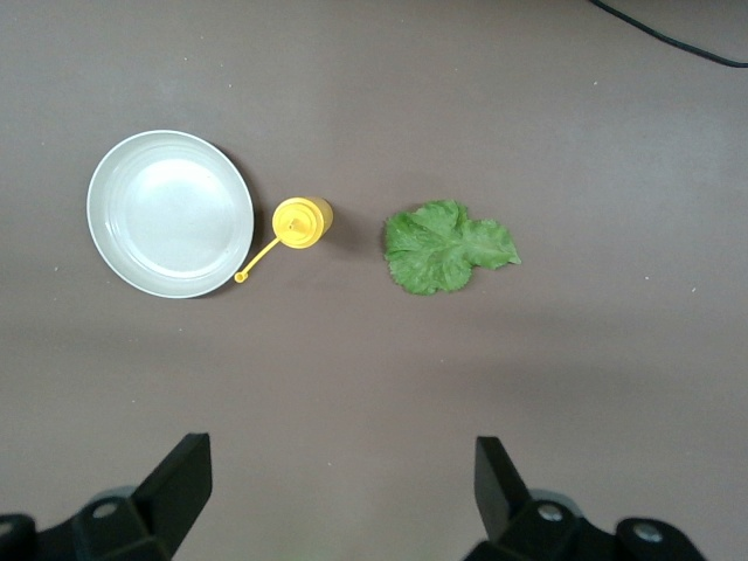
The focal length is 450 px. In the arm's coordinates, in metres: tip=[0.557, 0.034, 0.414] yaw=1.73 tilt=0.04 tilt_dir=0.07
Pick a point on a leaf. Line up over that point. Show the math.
Leaf: at (435, 246)
Going straight down, the gripper lands at: (366, 277)
Error right in the image ~ 0.085 m
Error up in the image ~ 0.040 m
Image right, in the arm's axes = (cos(yaw), sin(yaw)) = (cos(1.73), sin(1.73)) = (-0.159, 0.987)
Image up, in the arm's axes = (-sin(yaw), cos(yaw)) = (-0.987, -0.159)
Move = error right * image right + error up * image up = 0.085 * (-0.159, 0.987) + 0.040 * (-0.987, -0.159) = (-0.053, 0.078) m
Goal = tip + move = (0.557, 0.034) + (-0.053, 0.078) = (0.504, 0.112) m
Length of the move = sqrt((-0.053)**2 + 0.078**2) = 0.094 m
Lined up already (within 0.02 m)? 0.094 >= 0.02, so no
